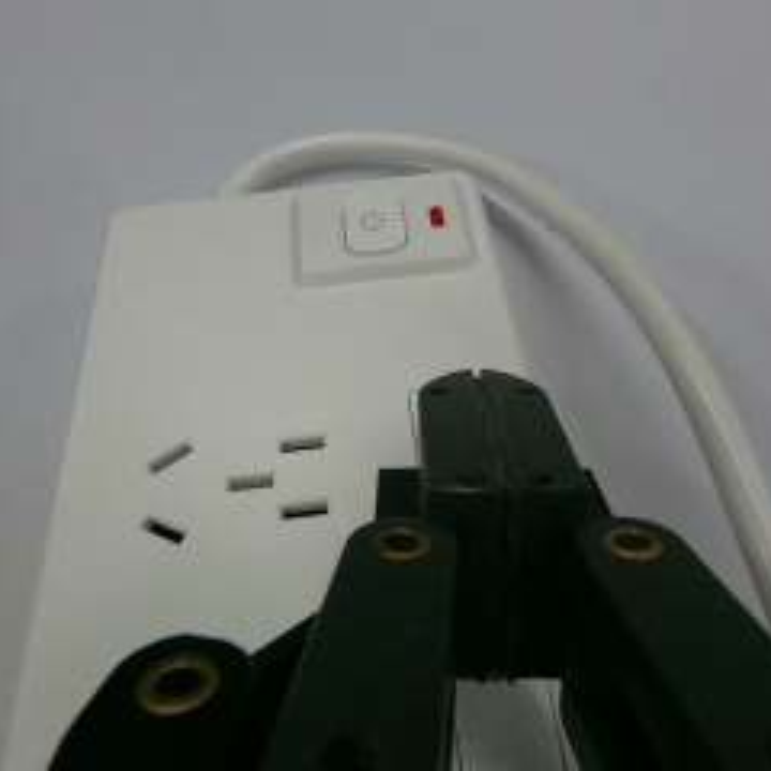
Input: Any idea how wide the switch near <374, 210> is? Use centimeters.
Output: 1.2
Input: What's the camera depth reading for the switch near <374, 210>? Use centimeters.
Output: 15.2
